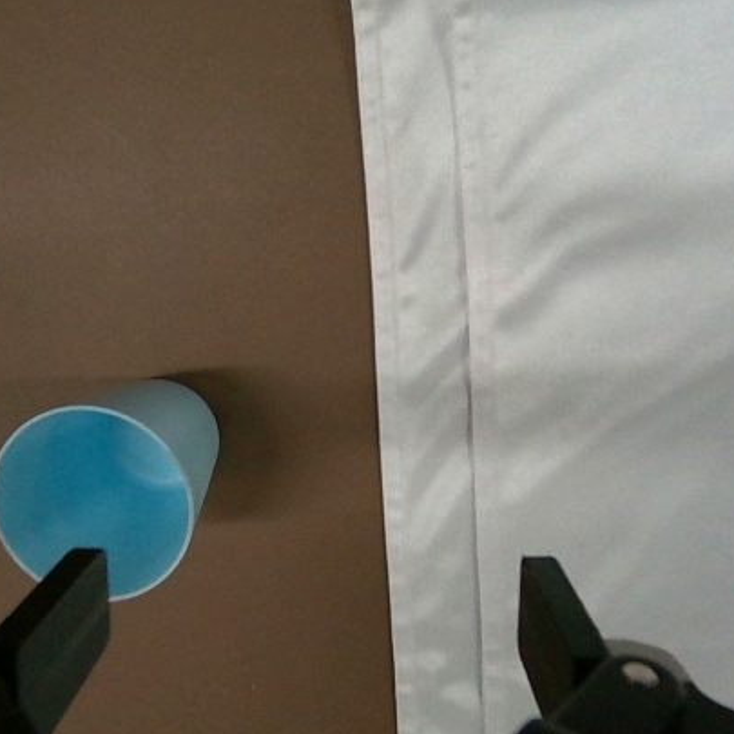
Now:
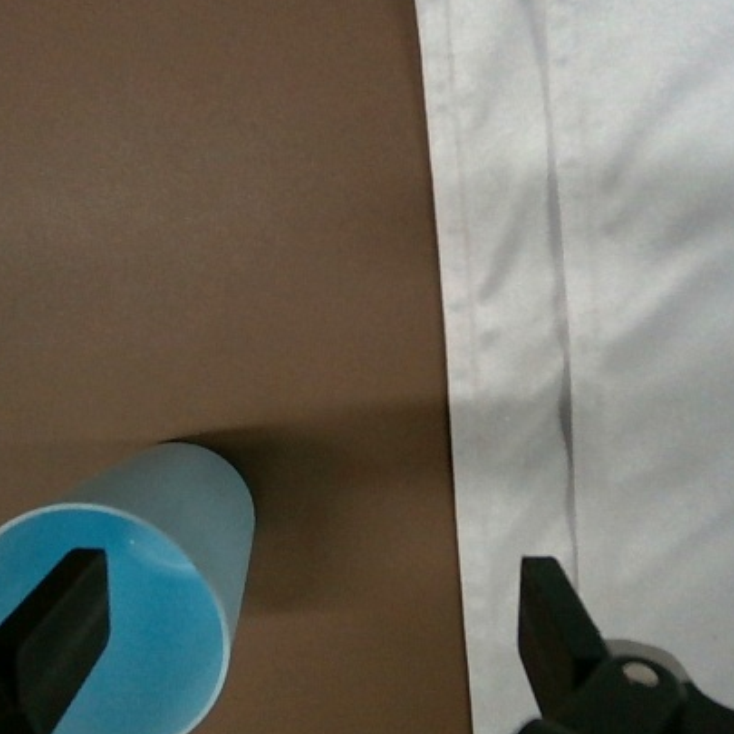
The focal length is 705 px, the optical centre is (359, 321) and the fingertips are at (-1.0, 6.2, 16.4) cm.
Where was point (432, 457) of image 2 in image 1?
[361, 395]
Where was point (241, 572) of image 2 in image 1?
[205, 471]
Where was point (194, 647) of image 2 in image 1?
[168, 526]
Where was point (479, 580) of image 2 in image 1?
[397, 496]
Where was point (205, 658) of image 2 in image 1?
[176, 532]
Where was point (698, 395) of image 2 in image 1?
[570, 350]
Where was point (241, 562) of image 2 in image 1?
[207, 468]
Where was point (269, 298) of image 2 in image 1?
[235, 264]
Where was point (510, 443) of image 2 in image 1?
[423, 384]
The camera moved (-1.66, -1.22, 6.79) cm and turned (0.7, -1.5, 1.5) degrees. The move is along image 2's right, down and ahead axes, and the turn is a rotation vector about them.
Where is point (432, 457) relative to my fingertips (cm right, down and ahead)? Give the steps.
In image 1: (361, 395)
Lens distortion: small
With the camera's turn undone = (361, 395) rotated by (-0.7, 1.5, -1.5) degrees = (382, 403)
Disparity in y = 403 - 457 = -54 px
Pixels from centre = 403 - 321 = 82 px
Depth = (focal length * move down - pixels from centre * move ahead) / disparity = (705 * (-1.22) - 82 * 6.79) / (-54) = (-860.1 - 556.78) / (-54) = -1416.88 / (-54) = 26.2 cm
Right of the camera = (x - centre x) * depth / focal length = (432 - 359) * 26.2 / 705 = 2.7 cm
Down from the camera = (y - centre y) * depth / focal length = (457 - 321) * 26.2 / 705 = 5.1 cm
From the fingertips = (right, down, depth) - fingertips = (2.7, 5.1, 26.2) - (-1.0, 6.2, 16.4) = (3.7, -1.1, 9.8) cm
Between the fingers? no
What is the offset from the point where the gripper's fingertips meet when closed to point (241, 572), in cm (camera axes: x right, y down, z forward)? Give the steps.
In image 1: (205, 471)
Lens distortion: small
With the camera's turn undone = (205, 471) rotated by (-0.7, 1.5, -1.5) degrees = (228, 483)
Disparity in y = 483 - 572 = -89 px
Pixels from centre = 483 - 321 = 162 px
Depth = (focal length * move down - pixels from centre * move ahead) / disparity = (705 * (-1.22) - 162 * 6.79) / (-89) = (-860.1 - 1099.98) / (-89) = -1960.08 / (-89) = 22.0 cm
Right of the camera = (x - centre x) * depth / focal length = (241 - 359) * 22.0 / 705 = -3.7 cm
Down from the camera = (y - centre y) * depth / focal length = (572 - 321) * 22.0 / 705 = 7.8 cm
From the fingertips = (right, down, depth) - fingertips = (-3.7, 7.8, 22.0) - (-1.0, 6.2, 16.4) = (-2.7, 1.6, 5.6) cm
Between the fingers? no
